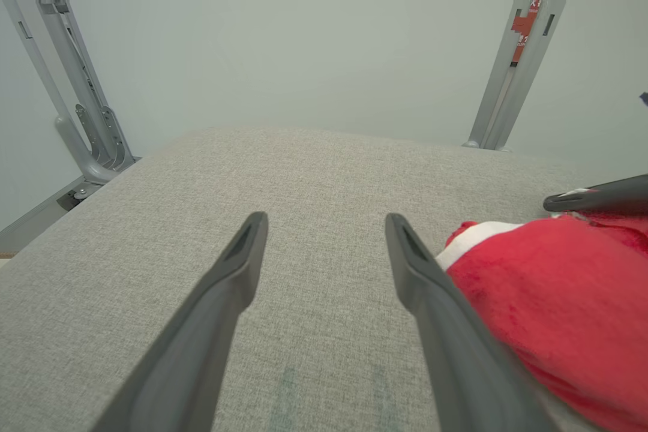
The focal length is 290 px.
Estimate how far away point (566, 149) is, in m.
0.625
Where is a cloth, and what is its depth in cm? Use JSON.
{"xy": [579, 287], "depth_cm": 13.5}
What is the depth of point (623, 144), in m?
0.589
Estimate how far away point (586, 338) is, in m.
0.128
